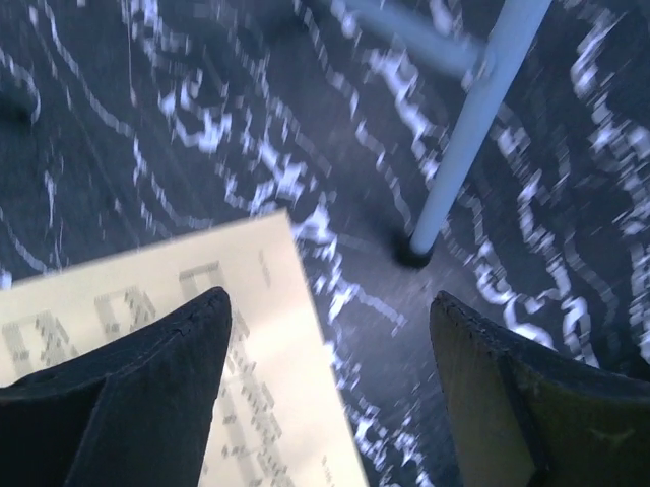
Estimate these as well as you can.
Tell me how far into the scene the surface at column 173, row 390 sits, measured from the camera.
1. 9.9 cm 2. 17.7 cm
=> 1.
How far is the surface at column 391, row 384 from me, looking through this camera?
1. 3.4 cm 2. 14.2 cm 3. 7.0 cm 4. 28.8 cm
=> 4.
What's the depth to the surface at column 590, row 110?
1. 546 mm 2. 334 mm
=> 2.
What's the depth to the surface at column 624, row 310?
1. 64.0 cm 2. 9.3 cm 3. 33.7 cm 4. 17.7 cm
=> 3.
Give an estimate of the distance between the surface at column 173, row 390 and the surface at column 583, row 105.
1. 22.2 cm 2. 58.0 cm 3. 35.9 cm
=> 3.
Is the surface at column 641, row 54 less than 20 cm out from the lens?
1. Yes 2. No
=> 2.
